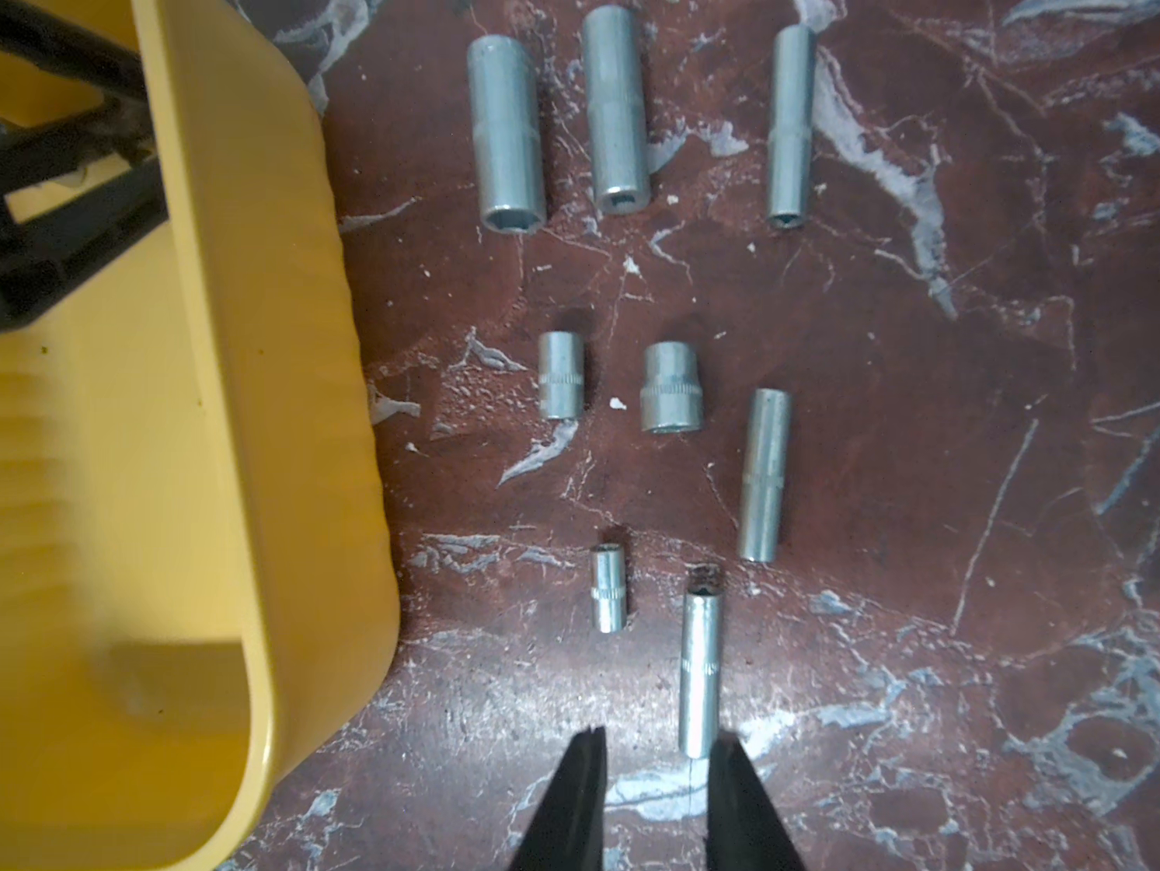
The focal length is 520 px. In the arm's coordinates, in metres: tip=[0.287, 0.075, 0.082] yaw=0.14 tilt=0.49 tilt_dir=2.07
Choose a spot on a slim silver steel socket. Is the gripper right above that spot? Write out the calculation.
Slim silver steel socket: at (562, 351)
Where the gripper would land: (693, 639)
Offset right in the picture ~ -0.040 m
Offset up in the picture ~ 0.079 m
Picture right, in the arm's axes = (cos(yaw), sin(yaw)) = (cos(0.14), sin(0.14)) = (0.990, 0.140)
Picture up, in the arm's axes = (-sin(yaw), cos(yaw)) = (-0.140, 0.990)
Move = offset right * picture right + offset up * picture up = -0.040 * (0.990, 0.140) + 0.079 * (-0.140, 0.990) = (-0.051, 0.073) m
Target = tip + move = (0.287, 0.075) + (-0.051, 0.073) = (0.236, 0.148) m
Length of the move = sqrt((-0.051)**2 + 0.073**2) = 0.089 m
Lined up (within 0.02 m)? 0.089 >= 0.02, so no
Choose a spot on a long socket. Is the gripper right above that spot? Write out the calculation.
Long socket: at (764, 471)
Where the gripper would land: (693, 639)
Offset right in the picture ~ 0.020 m
Offset up in the picture ~ 0.047 m
Picture right, in the arm's axes = (cos(yaw), sin(yaw)) = (cos(0.14), sin(0.14)) = (0.990, 0.140)
Picture up, in the arm's axes = (-sin(yaw), cos(yaw)) = (-0.140, 0.990)
Move = offset right * picture right + offset up * picture up = 0.020 * (0.990, 0.140) + 0.047 * (-0.140, 0.990) = (0.013, 0.049) m
Target = tip + move = (0.287, 0.075) + (0.013, 0.049) = (0.300, 0.124) m
Length of the move = sqrt(0.013**2 + 0.049**2) = 0.051 m
Lined up (within 0.02 m)? 0.051 >= 0.02, so no
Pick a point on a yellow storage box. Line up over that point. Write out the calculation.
Yellow storage box: at (158, 600)
Where the gripper would land: (693, 639)
Offset right in the picture ~ -0.211 m
Offset up in the picture ~ -0.005 m (measured in the arm's xy plane; from this camera angle, the point appears above the landing spot)
Picture right, in the arm's axes = (cos(yaw), sin(yaw)) = (cos(0.14), sin(0.14)) = (0.990, 0.140)
Picture up, in the arm's axes = (-sin(yaw), cos(yaw)) = (-0.140, 0.990)
Move = offset right * picture right + offset up * picture up = -0.211 * (0.990, 0.140) + (-0.005) * (-0.140, 0.990) = (-0.208, -0.034) m
Target = tip + move = (0.287, 0.075) + (-0.208, -0.034) = (0.079, 0.041) m
Length of the move = sqrt((-0.208)**2 + (-0.034)**2) = 0.211 m
Lined up before moving (within 0.02 m)? 0.211 >= 0.02, so no
